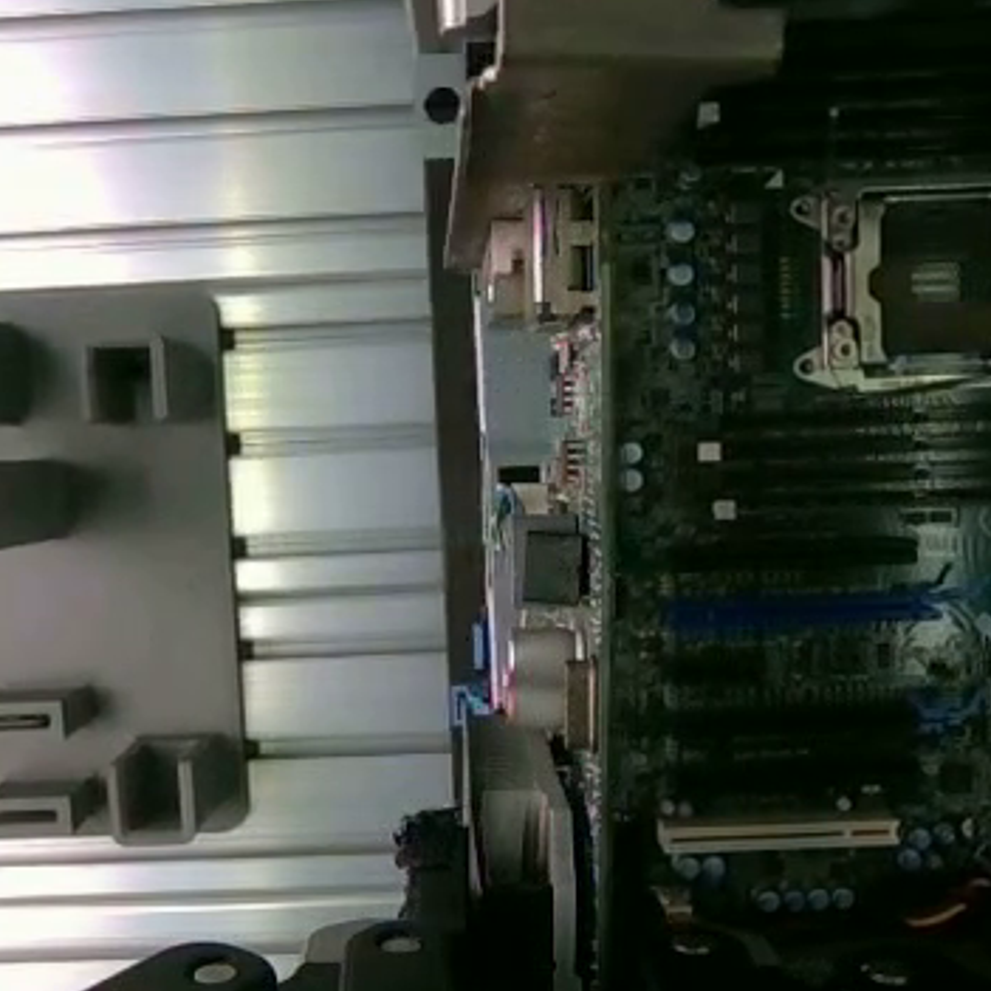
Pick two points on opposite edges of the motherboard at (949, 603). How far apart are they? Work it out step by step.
Real size ≈ 29.4 cm
Opposite edges: (946, 898), (955, 71)
Apparent size = √((955 − 946)² + (898 − 71)²) = 827 px
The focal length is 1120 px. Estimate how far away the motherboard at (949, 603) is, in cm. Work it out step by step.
Depth = focal length × real size / apparent size = 1120 × 29.4 / 827 = 39.8 cm
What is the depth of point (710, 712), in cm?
41.0
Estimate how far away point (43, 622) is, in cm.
42.7
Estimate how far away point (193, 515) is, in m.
0.42
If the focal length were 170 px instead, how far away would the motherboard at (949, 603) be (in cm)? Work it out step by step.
Depth = focal length × real size / apparent size = 170 × 29.4 / 827 = 6.0 cm
